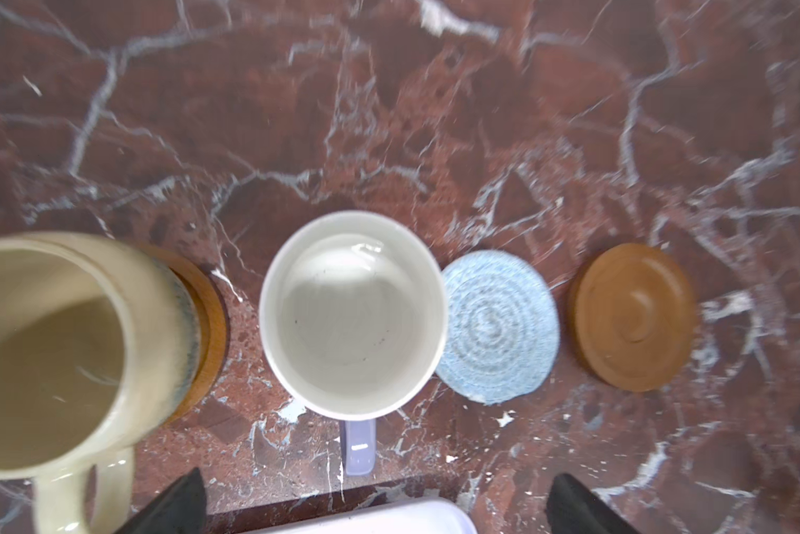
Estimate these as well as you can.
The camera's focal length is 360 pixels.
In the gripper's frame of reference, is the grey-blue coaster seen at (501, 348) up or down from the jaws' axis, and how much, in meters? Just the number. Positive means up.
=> -0.065
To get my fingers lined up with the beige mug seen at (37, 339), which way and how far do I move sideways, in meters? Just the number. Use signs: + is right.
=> -0.182
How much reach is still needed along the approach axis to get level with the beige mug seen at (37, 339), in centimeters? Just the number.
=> 9.8
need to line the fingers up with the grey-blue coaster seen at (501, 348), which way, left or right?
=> right
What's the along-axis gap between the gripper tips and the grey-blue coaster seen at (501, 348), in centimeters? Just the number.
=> 15.6
